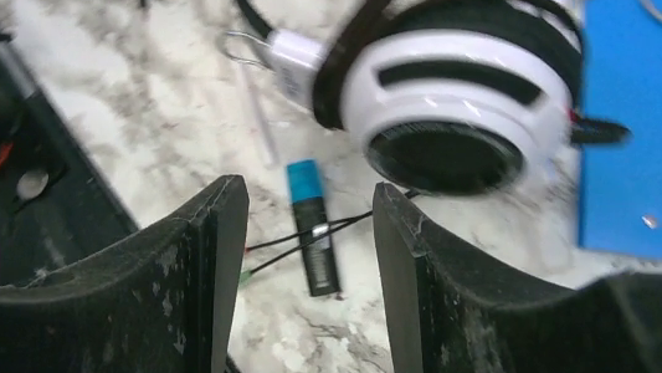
Turning the photo upside down by flipping it top to bottom, on which side would the white headphones appear, right or left?
right
As the camera sees it, are both 'the gripper isn't right of the white headphones' and 'the white headphones isn't left of the gripper' true?
yes
Suppose the blue board seen at x=648, y=75 gets bumped leftward in the photo. Does that move it toward the centre?
yes
